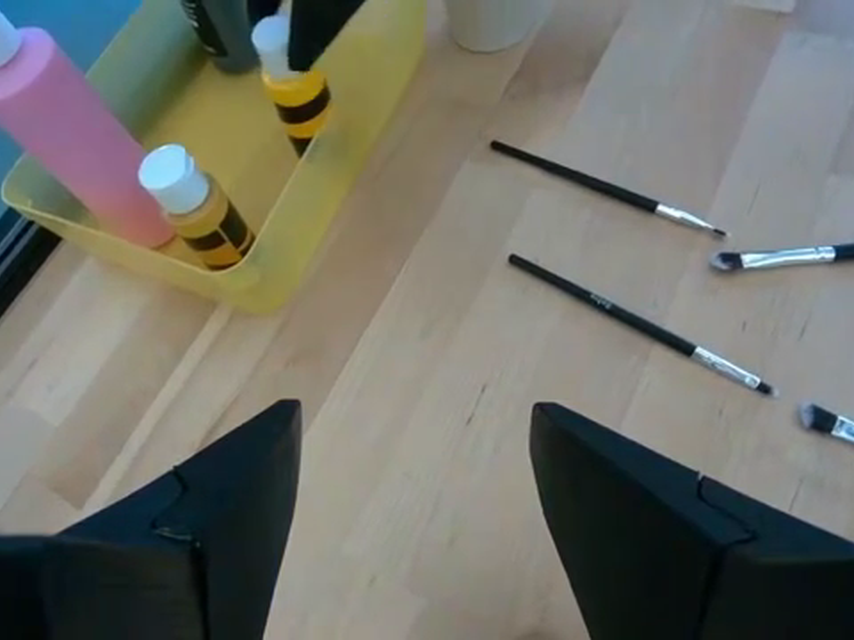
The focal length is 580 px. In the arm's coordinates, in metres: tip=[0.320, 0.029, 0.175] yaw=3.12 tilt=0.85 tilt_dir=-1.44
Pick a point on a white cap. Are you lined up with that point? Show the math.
White cap: pixel (171, 176)
Spot straight below the gripper: (455, 548)
Offset right in the image ≈ -0.116 m
Offset up in the image ≈ 0.157 m
Image right, in the arm's axes = (cos(yaw), sin(yaw)) = (cos(3.12), sin(3.12)) = (-1.000, 0.022)
Image up, in the arm's axes = (-sin(yaw), cos(yaw)) = (-0.022, -1.000)
Move = offset right × image right + offset up × image up = -0.116 × (-1.000, 0.022) + 0.157 × (-0.022, -1.000) = (0.113, -0.160) m
New position = tip + move = (0.320, 0.029) + (0.113, -0.160) = (0.433, -0.131) m
Length of the move = √(0.113² + (-0.160)²) = 0.196 m
Lined up (within 0.02 m)? 0.196 ≥ 0.02, so no
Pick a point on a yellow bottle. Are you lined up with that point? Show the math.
Yellow bottle: pixel (298, 95)
Spot straight below the gripper: (455, 548)
Offset right in the image ≈ -0.066 m
Offset up in the image ≈ 0.232 m
Image right, in the arm's axes = (cos(yaw), sin(yaw)) = (cos(3.12), sin(3.12)) = (-1.000, 0.022)
Image up, in the arm's axes = (-sin(yaw), cos(yaw)) = (-0.022, -1.000)
Move = offset right × image right + offset up × image up = -0.066 × (-1.000, 0.022) + 0.232 × (-0.022, -1.000) = (0.061, -0.233) m
New position = tip + move = (0.320, 0.029) + (0.061, -0.233) = (0.381, -0.204) m
Length of the move = √(0.061² + (-0.233)²) = 0.241 m
Lined up (within 0.02 m)? 0.241 ≥ 0.02, so no
